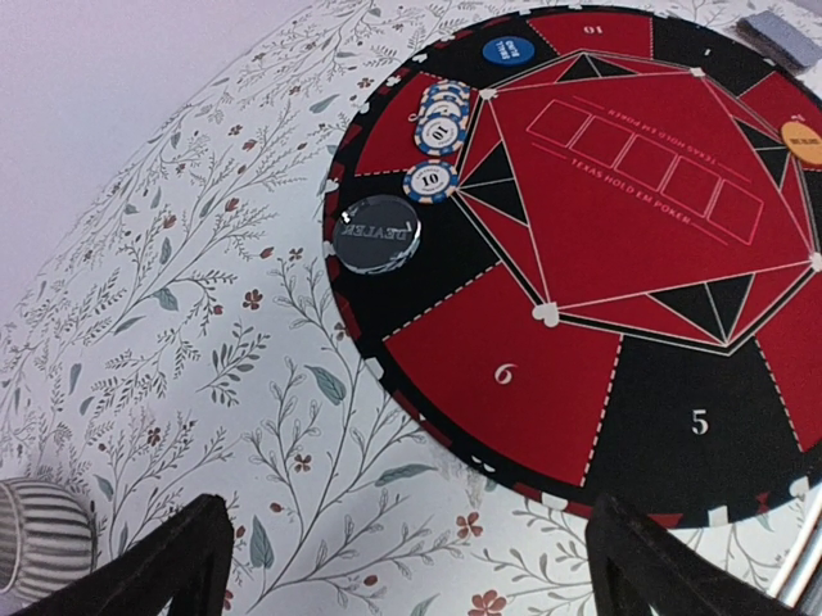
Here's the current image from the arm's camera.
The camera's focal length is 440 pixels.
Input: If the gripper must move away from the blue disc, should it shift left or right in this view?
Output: Left.
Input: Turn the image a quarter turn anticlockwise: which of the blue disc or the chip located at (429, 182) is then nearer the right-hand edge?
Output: The chip.
